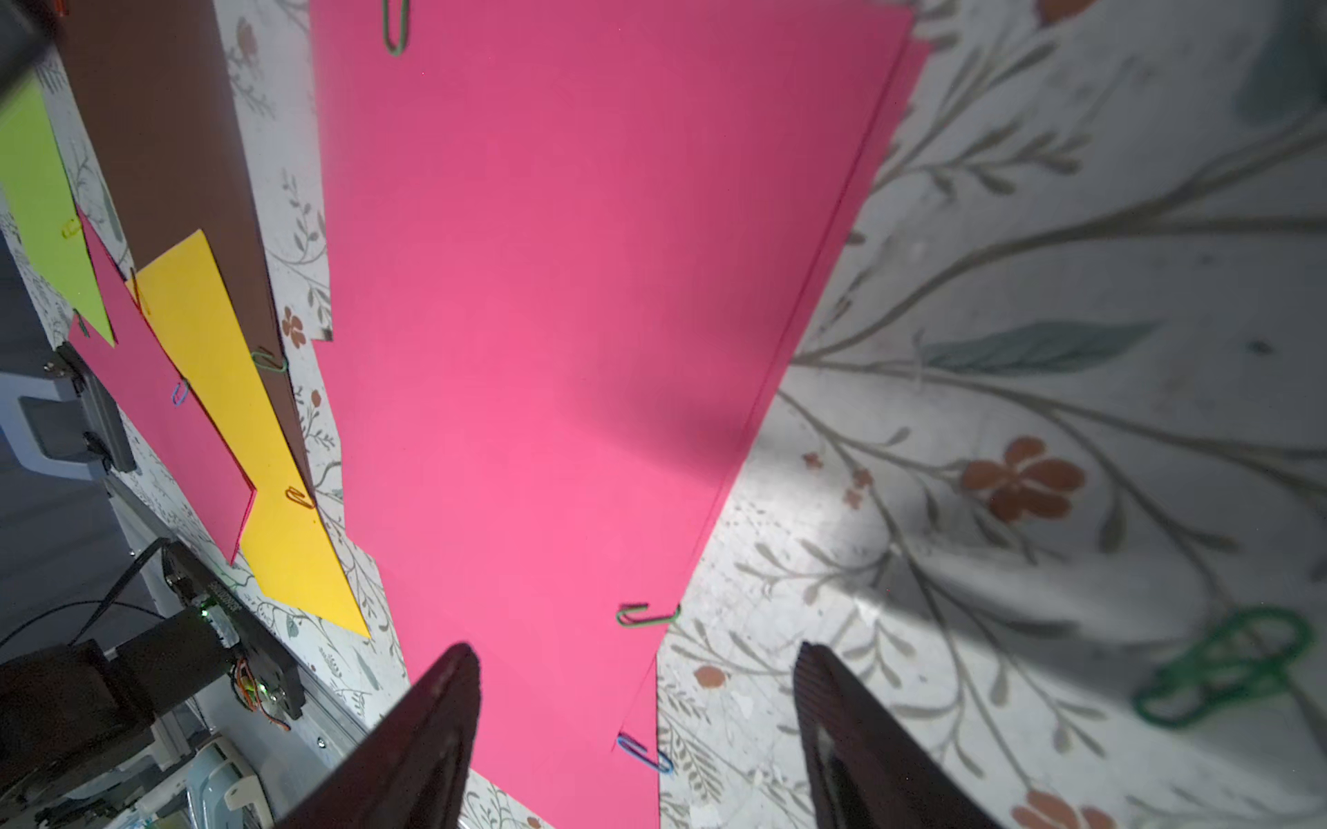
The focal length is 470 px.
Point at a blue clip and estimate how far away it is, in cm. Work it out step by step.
Position in the image: (629, 744)
Edge pixels: (618, 735), (673, 770)
Size in pixels = √((673 - 618)² + (770 - 735)²) = 65 px
Physical size ≈ 2.2 cm
Distance from the camera = focal length × physical size / size in pixels = 470 × 2.2 / 65 = 15.9 cm
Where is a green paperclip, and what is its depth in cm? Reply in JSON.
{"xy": [1196, 675], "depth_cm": 7.8}
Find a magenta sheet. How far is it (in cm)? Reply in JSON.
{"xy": [131, 367], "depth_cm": 32.0}
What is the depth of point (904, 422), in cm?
8.8
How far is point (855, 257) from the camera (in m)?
0.083
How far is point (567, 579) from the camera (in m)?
0.154
